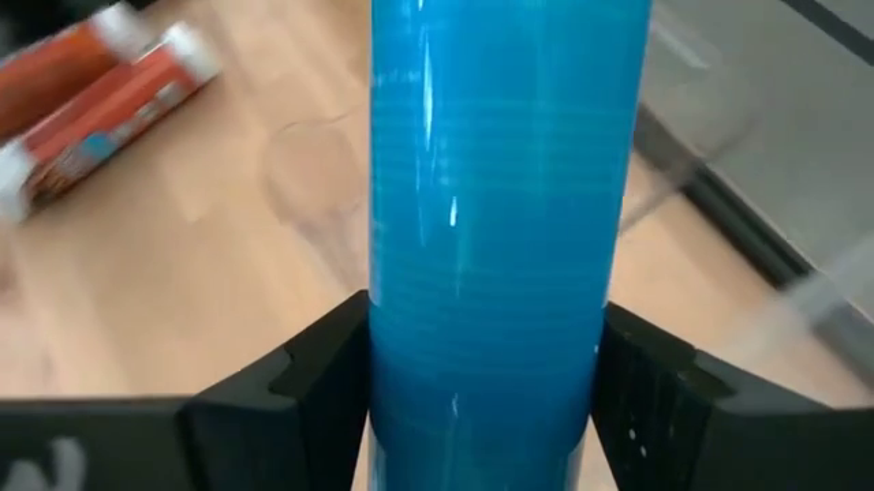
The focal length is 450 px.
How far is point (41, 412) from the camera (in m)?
0.035
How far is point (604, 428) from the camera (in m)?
0.089
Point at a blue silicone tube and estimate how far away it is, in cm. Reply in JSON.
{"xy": [505, 82], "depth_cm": 6.3}
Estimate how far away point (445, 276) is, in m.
0.070
